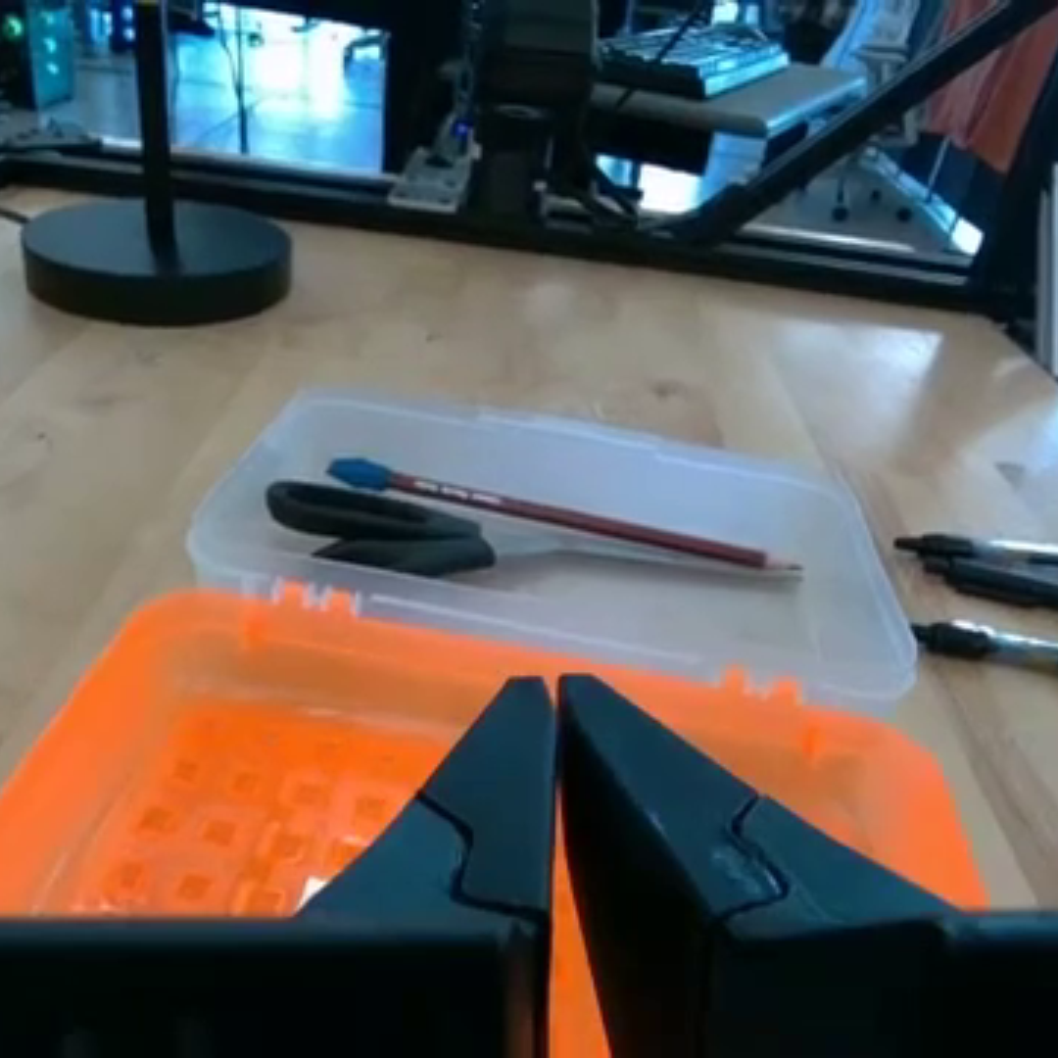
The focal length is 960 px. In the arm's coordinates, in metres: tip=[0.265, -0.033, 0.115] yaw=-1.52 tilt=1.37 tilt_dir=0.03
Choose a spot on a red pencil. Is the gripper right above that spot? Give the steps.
Red pencil: at (642, 530)
Where the gripper would land: below the image
Gap right in the image ≈ 0.073 m
Gap up in the image ≈ 0.228 m
Image right, in the arm's axes = (cos(yaw), sin(yaw)) = (cos(-1.52), sin(-1.52)) = (0.051, -0.999)
Image up, in the arm's axes = (-sin(yaw), cos(yaw)) = (0.999, 0.051)
Move = gap right * image right + gap up * image up = 0.073 * (0.051, -0.999) + 0.228 * (0.999, 0.051) = (0.231, -0.061) m
Goal = tip + move = (0.265, -0.033) + (0.231, -0.061) = (0.496, -0.094) m
Length of the move = sqrt(0.231^2 + (-0.061)^2) = 0.239 m
Lined up (within 0.02 m)? 0.239 >= 0.02, so no
